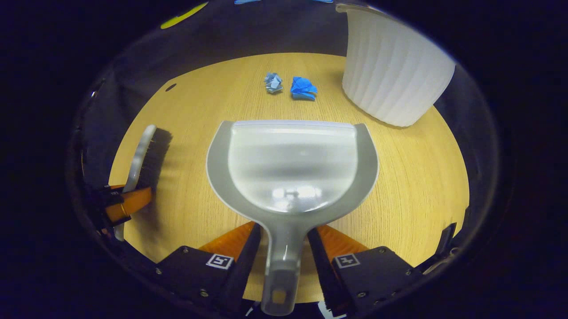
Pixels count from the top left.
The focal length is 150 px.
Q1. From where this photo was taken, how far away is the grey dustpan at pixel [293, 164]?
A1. approx. 17.2 cm

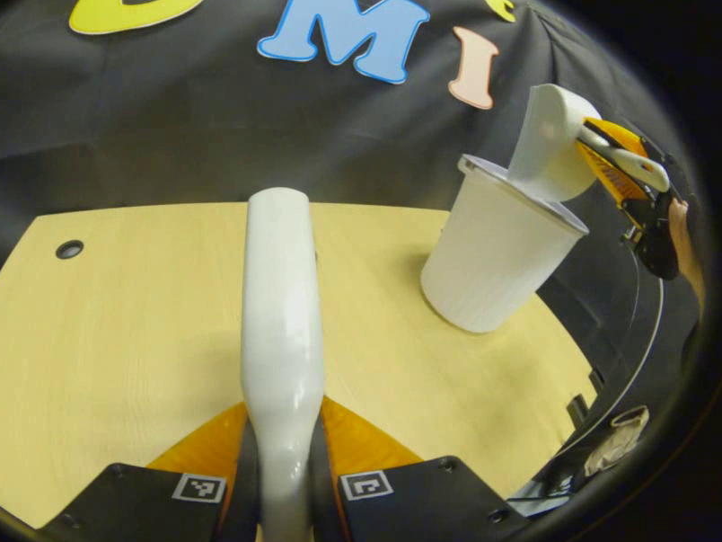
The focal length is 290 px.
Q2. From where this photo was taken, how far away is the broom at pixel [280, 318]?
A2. approx. 11.5 cm

